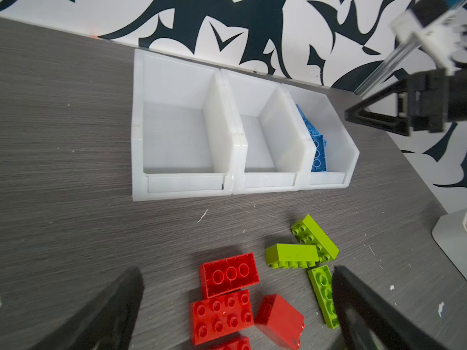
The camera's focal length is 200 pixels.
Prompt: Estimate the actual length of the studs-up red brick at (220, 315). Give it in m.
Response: 0.063

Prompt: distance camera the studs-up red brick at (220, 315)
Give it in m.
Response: 0.197

